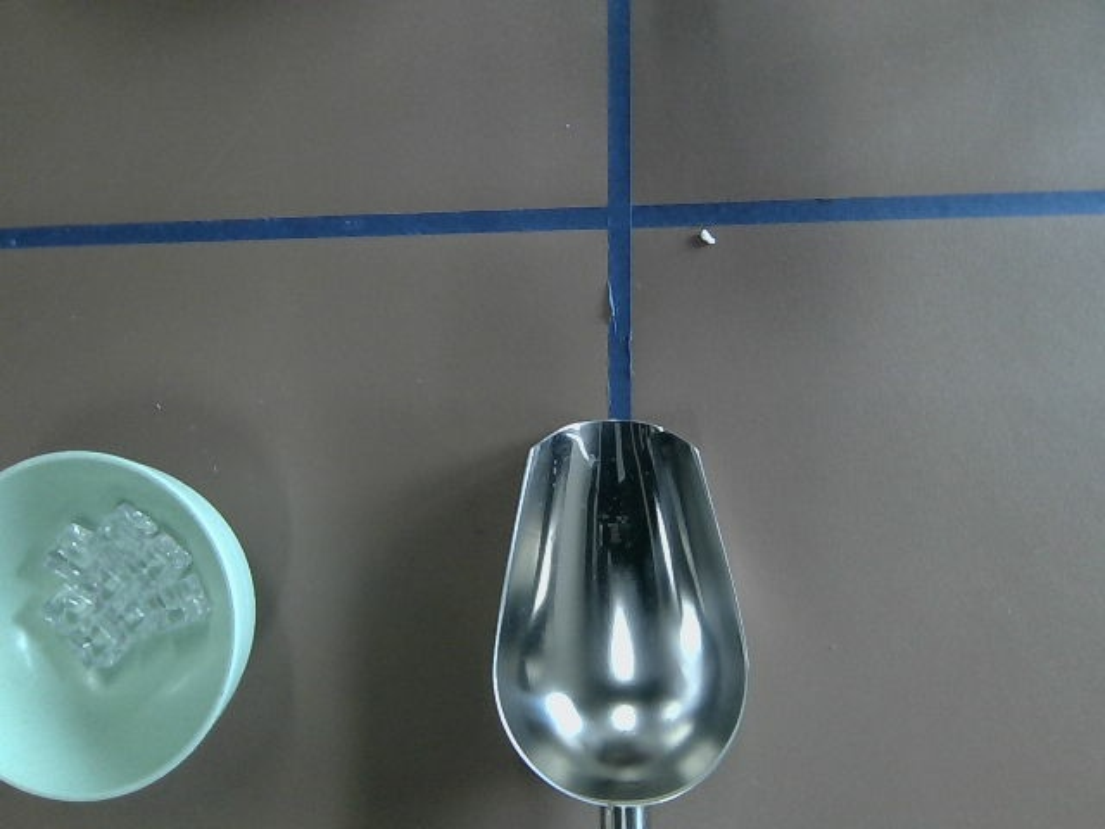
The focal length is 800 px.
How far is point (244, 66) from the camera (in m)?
0.373
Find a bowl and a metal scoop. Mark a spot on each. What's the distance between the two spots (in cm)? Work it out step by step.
Bowl: at (171, 727), depth ≈ 34.0 cm
Metal scoop: at (620, 620), depth ≈ 31.6 cm
Difference in the image plane ≈ 19.7 cm
Depth difference = 34.0 - 31.6 = 2.4 cm
Straight-line distance = √(difference in the image plane² + depth difference²) = √(19.7² + 2.4²) = 19.8 cm
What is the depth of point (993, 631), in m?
0.335
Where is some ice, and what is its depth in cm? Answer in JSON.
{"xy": [121, 589], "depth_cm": 36.1}
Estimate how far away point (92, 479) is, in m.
0.344
